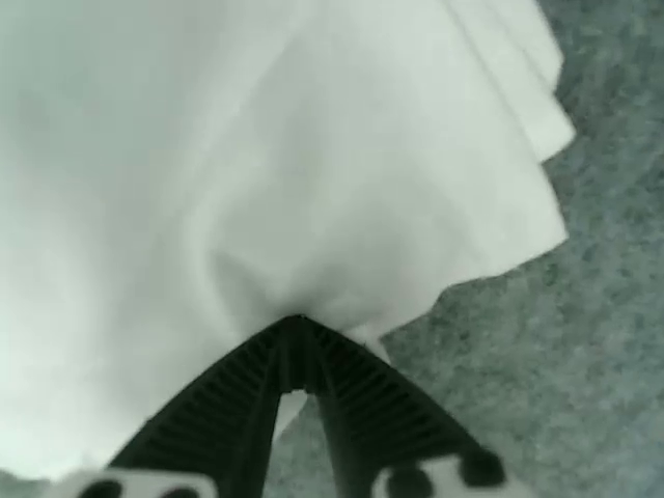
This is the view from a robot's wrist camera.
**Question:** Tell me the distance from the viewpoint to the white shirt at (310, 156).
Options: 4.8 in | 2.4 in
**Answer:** 4.8 in

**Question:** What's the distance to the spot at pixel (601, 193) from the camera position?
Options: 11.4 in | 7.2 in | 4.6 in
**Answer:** 4.6 in

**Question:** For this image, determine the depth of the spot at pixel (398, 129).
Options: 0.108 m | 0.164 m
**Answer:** 0.108 m

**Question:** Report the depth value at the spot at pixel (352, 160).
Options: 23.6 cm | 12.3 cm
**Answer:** 12.3 cm

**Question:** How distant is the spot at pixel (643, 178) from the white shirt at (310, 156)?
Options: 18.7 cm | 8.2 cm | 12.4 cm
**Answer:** 8.2 cm

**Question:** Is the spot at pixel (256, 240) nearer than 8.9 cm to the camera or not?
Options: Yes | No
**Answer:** No

